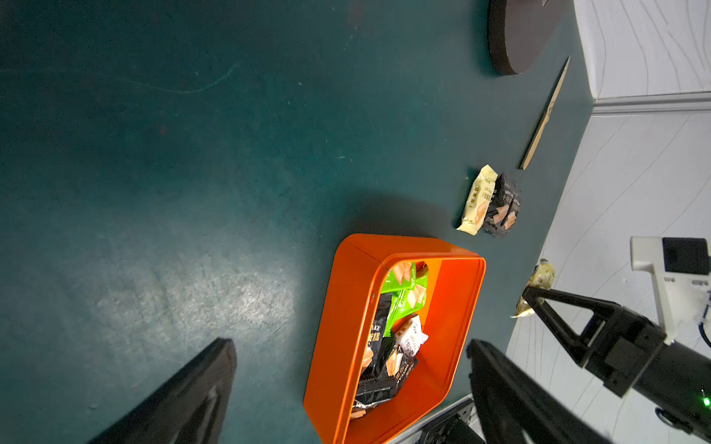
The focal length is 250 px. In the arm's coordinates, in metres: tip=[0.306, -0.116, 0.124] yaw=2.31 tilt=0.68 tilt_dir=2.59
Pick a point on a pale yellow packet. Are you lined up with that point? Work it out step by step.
Pale yellow packet: pixel (482, 188)
Going straight down, the gripper lands at: (257, 253)
Gap right in the image: about 0.293 m
Gap up in the image: about 0.011 m
Image right, in the arm's axes = (cos(yaw), sin(yaw)) = (cos(2.31), sin(2.31)) = (-0.674, 0.739)
Image up, in the arm's axes = (-sin(yaw), cos(yaw)) = (-0.739, -0.674)
Move = gap right * image right + gap up * image up = 0.293 * (-0.674, 0.739) + 0.011 * (-0.739, -0.674) = (-0.206, 0.209) m
Target = tip + move = (0.306, -0.116) + (-0.206, 0.209) = (0.100, 0.093) m
Distance to move = sqrt((-0.206)^2 + 0.209^2) = 0.293 m
Lined up (within 0.02 m)? 0.293 >= 0.02, so no
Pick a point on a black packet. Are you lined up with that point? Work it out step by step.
Black packet: pixel (502, 211)
Going straight down, the gripper lands at: (257, 253)
Gap right in the image: about 0.348 m
Gap up in the image: about -0.028 m, ignoring height (the point only appears above the landing spot because of the viewpoint)
Image right, in the arm's axes = (cos(yaw), sin(yaw)) = (cos(2.31), sin(2.31)) = (-0.674, 0.739)
Image up, in the arm's axes = (-sin(yaw), cos(yaw)) = (-0.739, -0.674)
Move = gap right * image right + gap up * image up = 0.348 * (-0.674, 0.739) + (-0.028) * (-0.739, -0.674) = (-0.214, 0.276) m
Target = tip + move = (0.306, -0.116) + (-0.214, 0.276) = (0.092, 0.160) m
Distance to move = sqrt((-0.214)^2 + 0.276^2) = 0.349 m
Lined up (within 0.02 m)? 0.349 >= 0.02, so no
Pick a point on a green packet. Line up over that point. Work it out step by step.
Green packet: pixel (411, 298)
Going straight down, the gripper lands at: (257, 253)
Gap right in the image: about 0.155 m
Gap up in the image: about -0.090 m
Image right, in the arm's axes = (cos(yaw), sin(yaw)) = (cos(2.31), sin(2.31)) = (-0.674, 0.739)
Image up, in the arm's axes = (-sin(yaw), cos(yaw)) = (-0.739, -0.674)
Move = gap right * image right + gap up * image up = 0.155 * (-0.674, 0.739) + (-0.090) * (-0.739, -0.674) = (-0.038, 0.175) m
Target = tip + move = (0.306, -0.116) + (-0.038, 0.175) = (0.268, 0.059) m
Distance to move = sqrt((-0.038)^2 + 0.175^2) = 0.179 m
Lined up before the move (within 0.02 m)? 0.179 >= 0.02, so no
